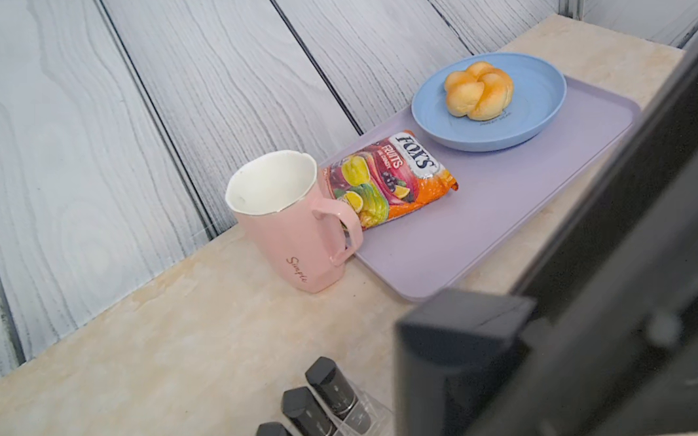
### So how far is the surface at [183, 247] from the surface at [288, 199]? In m, please.
0.196 metres

### Say the depth of the surface at [522, 227]. In m, please.
0.426 metres

### Find the depth of the surface at [296, 103]. In m, please.
0.605 metres

